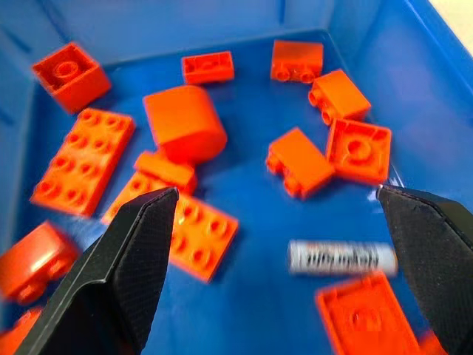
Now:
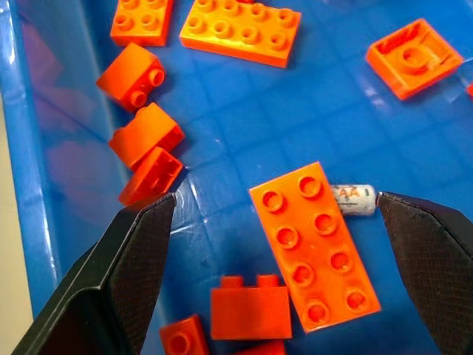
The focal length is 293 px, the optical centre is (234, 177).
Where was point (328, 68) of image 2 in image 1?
[256, 292]
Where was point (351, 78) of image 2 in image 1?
[279, 313]
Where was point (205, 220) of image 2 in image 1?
out of view
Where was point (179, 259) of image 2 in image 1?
out of view
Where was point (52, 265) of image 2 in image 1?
out of view
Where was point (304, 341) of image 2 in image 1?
out of view
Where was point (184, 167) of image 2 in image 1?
out of view
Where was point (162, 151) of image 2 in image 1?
out of view
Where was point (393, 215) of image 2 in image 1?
on the gripper
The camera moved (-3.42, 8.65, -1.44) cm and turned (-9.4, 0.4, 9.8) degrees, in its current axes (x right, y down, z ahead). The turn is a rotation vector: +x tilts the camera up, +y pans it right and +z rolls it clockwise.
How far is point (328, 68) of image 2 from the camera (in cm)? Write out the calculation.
Same point in image 1: (256, 292)
Lens distortion: small
Corrected for the turn = (256, 292) rotated by (9.4, -0.4, -9.8) degrees = (267, 235)
Disparity in y = 235 - 68 = 167 px
Pixels from centre = 235 - 177 = 58 px
Depth = (focal length * move down - pixels from centre * move ahead) / disparity = (293 * 8.65 - 58 * (-1.44)) / 167 = (2534.45 - (-83.52)) / 167 = 2617.97 / 167 = 15.7 cm
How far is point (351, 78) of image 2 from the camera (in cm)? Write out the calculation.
Same point in image 1: (279, 313)
Lens distortion: small
Corrected for the turn = (279, 313) rotated by (9.4, -0.4, -9.8) degrees = (292, 250)
Disparity in y = 250 - 78 = 172 px
Pixels from centre = 250 - 177 = 73 px
Depth = (focal length * move down - pixels from centre * move ahead) / disparity = (293 * 8.65 - 73 * (-1.44)) / 172 = (2534.45 - (-105.12)) / 172 = 2639.57 / 172 = 15.3 cm
